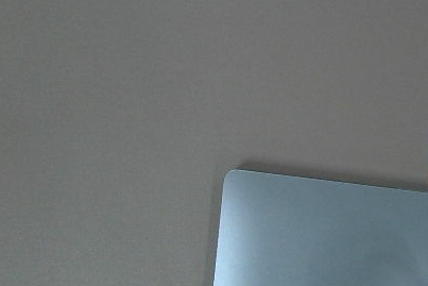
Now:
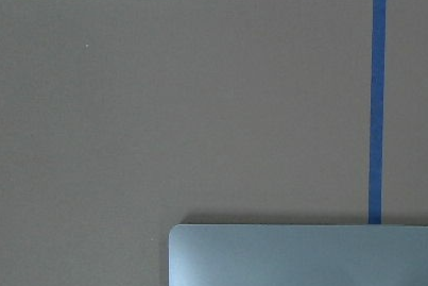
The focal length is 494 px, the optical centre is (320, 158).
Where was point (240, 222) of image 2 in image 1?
[297, 175]
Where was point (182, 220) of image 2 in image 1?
[238, 166]
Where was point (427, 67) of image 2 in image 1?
out of view
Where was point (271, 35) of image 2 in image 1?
out of view
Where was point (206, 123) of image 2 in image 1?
[273, 69]
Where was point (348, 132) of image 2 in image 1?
[420, 94]
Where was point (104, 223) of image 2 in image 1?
[160, 161]
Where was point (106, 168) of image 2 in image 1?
[167, 105]
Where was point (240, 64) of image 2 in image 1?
[315, 11]
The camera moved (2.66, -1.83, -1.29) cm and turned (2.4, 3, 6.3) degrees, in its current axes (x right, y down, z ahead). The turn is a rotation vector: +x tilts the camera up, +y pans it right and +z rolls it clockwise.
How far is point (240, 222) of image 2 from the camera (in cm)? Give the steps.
In image 1: (297, 175)
Lens distortion: small
With the camera's turn undone = (297, 175) rotated by (-2.4, -3, -6.3) degrees = (274, 200)
Disparity in x = 274 - 240 = 34 px
Pixels from centre = 274 - 320 = -46 px
Depth = (focal length * move right - pixels from centre * move ahead) / disparity = (494 * 2.66 - (-46) * (-1.29)) / 34 = (1314.04 - 59.34) / 34 = 1254.7 / 34 = 36.9 cm
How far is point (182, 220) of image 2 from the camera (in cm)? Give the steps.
In image 1: (238, 166)
Lens distortion: small
With the camera's turn undone = (238, 166) rotated by (-2.4, -3, -6.3) degrees = (214, 197)
Disparity in x = 214 - 182 = 32 px
Pixels from centre = 214 - 320 = -106 px
Depth = (focal length * move right - pixels from centre * move ahead) / disparity = (494 * 2.66 - (-106) * (-1.29)) / 32 = (1314.04 - 136.74) / 32 = 1177.3 / 32 = 36.8 cm
